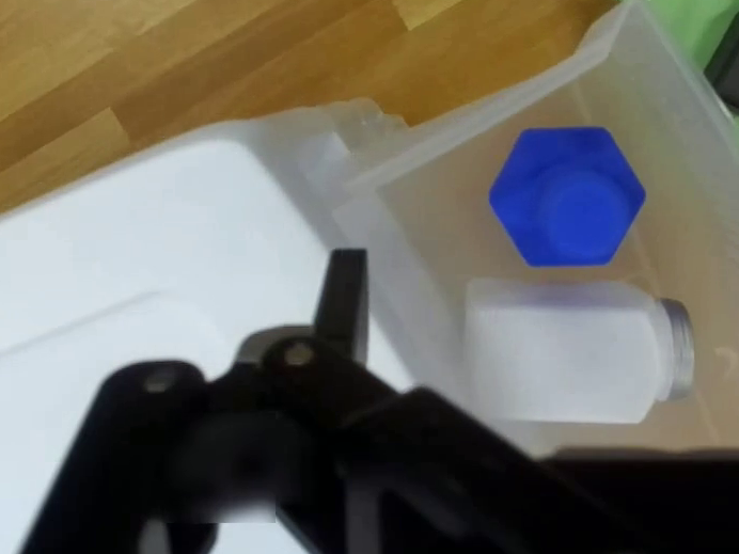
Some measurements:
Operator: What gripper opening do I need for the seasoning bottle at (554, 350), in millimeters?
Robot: Roughly 41 mm
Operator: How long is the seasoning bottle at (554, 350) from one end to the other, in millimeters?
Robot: Roughly 67 mm
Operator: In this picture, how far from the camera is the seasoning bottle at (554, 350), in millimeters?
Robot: Roughly 227 mm
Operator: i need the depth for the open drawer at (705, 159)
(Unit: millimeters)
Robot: Roughly 207 mm
